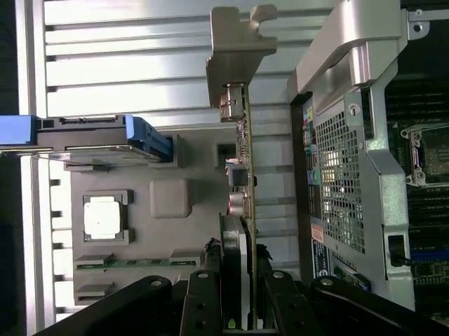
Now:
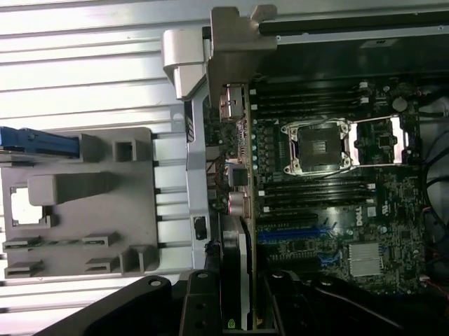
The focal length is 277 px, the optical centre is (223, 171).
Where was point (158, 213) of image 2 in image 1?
hidden
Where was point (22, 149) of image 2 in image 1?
[142, 145]
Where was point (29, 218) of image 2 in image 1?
[103, 233]
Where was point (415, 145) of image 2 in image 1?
out of view
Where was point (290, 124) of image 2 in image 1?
[411, 127]
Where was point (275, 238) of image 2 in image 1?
hidden
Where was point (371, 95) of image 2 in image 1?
out of view
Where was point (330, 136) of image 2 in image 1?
out of view
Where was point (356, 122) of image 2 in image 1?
out of view
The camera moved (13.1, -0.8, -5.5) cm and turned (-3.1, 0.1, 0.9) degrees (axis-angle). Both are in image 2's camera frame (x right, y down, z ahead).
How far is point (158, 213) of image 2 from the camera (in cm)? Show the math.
In image 1: hidden, so can't triangulate
Depth ≈ 40.2 cm
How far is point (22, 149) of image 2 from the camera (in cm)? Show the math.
In image 1: (142, 145)
Lens distortion: small
Corrected for the turn = (142, 145) rotated by (3.1, -0.1, -0.9) degrees = (140, 131)
Shift in x = 140 − 22 = 118 px
Pixels from centre = 140 − 223 = -83 px
Depth = (focal length × move right − pixels from centre × move ahead) / shift = (277 × 13.1 − (-83) × (-5.5)) / 118 = (3628.7 − 456.5) / 118 = 3172.2 / 118 = 26.9 cm
